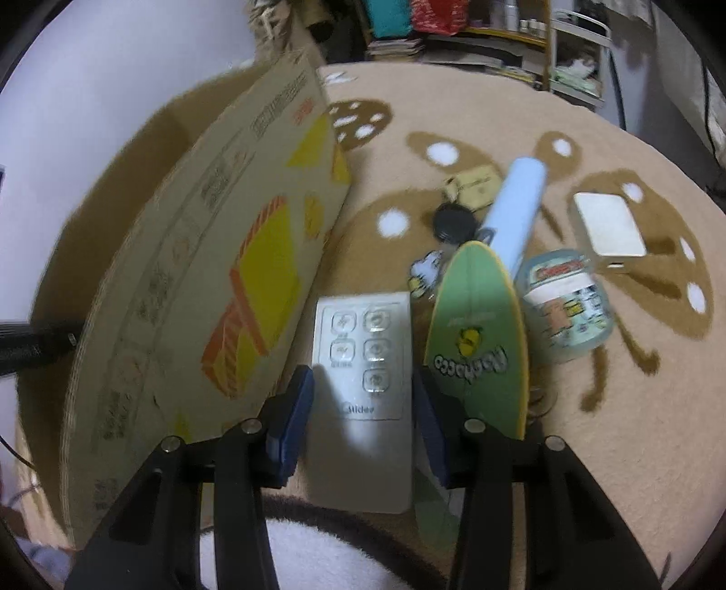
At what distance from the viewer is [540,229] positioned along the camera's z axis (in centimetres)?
15.2

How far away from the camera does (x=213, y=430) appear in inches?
3.79

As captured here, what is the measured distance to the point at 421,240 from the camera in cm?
16.3

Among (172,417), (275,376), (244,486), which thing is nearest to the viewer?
(244,486)

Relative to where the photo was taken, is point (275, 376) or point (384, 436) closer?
point (384, 436)

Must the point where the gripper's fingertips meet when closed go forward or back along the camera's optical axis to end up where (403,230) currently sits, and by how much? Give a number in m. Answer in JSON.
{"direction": "forward", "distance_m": 0.040}

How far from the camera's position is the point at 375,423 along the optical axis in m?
0.103

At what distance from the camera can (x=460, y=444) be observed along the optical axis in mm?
68

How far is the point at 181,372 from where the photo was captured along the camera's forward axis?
80 millimetres

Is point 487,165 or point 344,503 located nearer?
point 344,503

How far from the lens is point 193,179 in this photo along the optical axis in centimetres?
7.0

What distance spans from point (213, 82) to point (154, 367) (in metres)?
0.181

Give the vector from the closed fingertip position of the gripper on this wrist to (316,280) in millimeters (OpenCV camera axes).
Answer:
(-29, -50, 39)

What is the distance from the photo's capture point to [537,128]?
0.193 metres

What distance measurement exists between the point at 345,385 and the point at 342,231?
106mm

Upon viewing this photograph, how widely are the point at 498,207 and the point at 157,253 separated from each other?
0.529 ft

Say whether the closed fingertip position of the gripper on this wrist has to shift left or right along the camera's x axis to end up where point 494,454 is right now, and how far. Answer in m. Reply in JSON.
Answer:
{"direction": "right", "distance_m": 0.034}

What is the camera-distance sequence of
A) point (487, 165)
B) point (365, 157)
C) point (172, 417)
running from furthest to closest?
point (365, 157)
point (487, 165)
point (172, 417)

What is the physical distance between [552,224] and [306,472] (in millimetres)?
201

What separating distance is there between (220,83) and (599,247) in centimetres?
25.9

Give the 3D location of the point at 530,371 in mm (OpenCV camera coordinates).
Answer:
(85, 35, 119)

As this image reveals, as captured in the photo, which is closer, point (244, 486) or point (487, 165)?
point (244, 486)

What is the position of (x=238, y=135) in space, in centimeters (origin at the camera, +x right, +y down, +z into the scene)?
(-4.5, -6.1, 8.2)

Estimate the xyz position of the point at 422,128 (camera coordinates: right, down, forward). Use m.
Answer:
(0.055, -0.154, 0.212)

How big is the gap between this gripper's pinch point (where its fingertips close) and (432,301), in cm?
5.4

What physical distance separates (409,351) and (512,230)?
0.282 ft

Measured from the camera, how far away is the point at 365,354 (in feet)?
0.371
